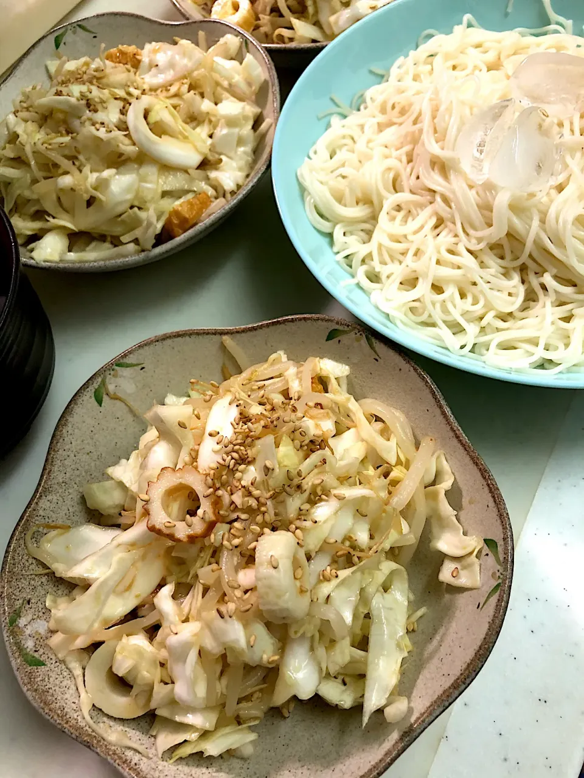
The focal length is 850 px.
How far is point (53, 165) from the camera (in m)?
0.390
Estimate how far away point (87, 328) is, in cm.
39.6
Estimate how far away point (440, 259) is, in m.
0.364
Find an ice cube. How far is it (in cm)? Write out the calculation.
Location: (483, 138)
Opposite edges: (466, 172), (504, 99)
Size in pixels = sqrt((504 - 466)^2 + (172 - 99)^2) = 82 px
True size: about 3.5 cm
Depth = focal length * true size / size in pixels = 850 * 3.5 / 82 = 36.3 cm
